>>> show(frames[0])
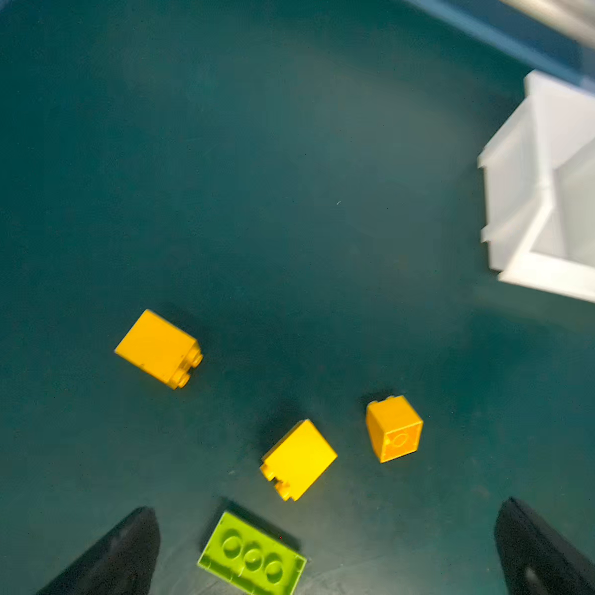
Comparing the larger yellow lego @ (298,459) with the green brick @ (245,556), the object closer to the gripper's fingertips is the larger yellow lego.
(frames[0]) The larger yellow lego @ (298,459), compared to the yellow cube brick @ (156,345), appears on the right side in the image.
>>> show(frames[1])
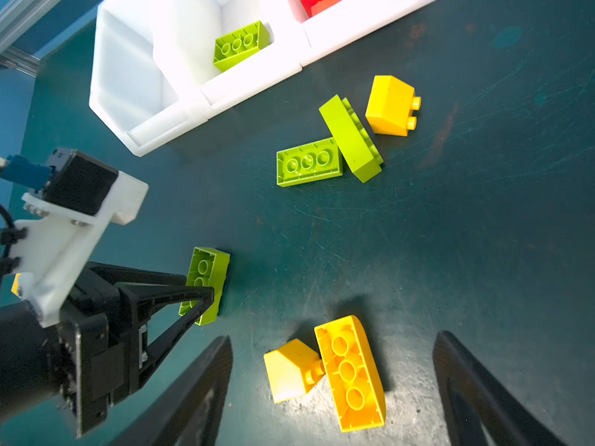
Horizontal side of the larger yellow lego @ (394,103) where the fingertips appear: left
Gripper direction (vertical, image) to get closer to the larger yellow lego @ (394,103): up.
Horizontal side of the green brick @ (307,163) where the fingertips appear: right
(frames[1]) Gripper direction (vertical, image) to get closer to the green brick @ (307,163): up.
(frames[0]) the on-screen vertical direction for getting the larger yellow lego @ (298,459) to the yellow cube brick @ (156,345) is up
